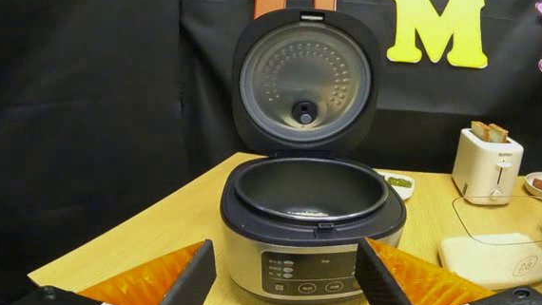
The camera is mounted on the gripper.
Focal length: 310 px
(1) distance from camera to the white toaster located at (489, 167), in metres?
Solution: I'd say 0.515 metres.
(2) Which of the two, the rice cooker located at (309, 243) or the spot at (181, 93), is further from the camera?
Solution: My answer is the spot at (181, 93).
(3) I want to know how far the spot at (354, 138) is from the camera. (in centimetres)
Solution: The spot at (354, 138) sits about 44.1 centimetres away.
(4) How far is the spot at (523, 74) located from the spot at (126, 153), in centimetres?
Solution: Approximately 134.0 centimetres.
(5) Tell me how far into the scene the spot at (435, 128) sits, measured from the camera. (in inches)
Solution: About 33.7 inches from the camera.
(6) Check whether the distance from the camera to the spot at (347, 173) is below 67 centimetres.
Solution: Yes.
